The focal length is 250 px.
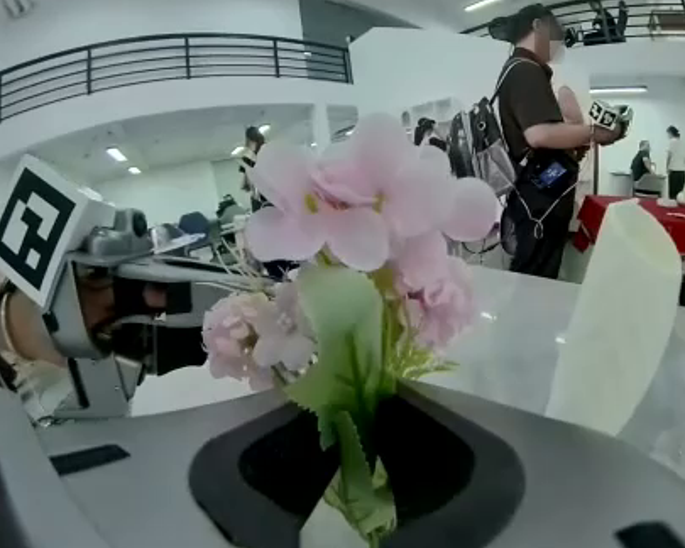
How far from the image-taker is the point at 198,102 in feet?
10.302

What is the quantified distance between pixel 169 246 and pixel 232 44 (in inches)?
144.96

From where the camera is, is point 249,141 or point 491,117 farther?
point 249,141

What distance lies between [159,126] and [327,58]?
10.841ft

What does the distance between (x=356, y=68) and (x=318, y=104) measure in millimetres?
1084

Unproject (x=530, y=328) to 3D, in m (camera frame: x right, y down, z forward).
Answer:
(0.278, 0.088, 0.323)

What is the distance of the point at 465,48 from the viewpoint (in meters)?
2.329

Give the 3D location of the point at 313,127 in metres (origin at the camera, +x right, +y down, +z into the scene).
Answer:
(-0.566, -2.650, 4.213)

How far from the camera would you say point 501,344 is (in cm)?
31.6

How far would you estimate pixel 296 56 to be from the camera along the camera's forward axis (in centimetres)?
368.3

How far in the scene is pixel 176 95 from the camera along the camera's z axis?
9.610ft

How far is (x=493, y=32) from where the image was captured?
304.9 centimetres

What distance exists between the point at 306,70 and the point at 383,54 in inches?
56.73

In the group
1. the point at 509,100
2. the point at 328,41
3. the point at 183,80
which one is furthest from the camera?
the point at 328,41

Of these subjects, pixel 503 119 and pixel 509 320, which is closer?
pixel 509 320

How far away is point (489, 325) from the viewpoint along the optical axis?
0.357 meters

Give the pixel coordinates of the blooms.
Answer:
[361, 208]

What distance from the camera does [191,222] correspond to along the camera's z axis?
3.064 metres
